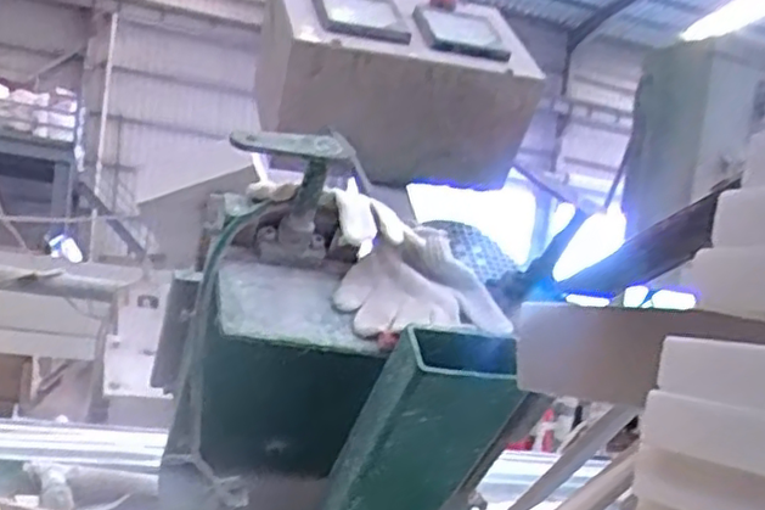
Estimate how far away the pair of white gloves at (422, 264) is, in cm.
67.7
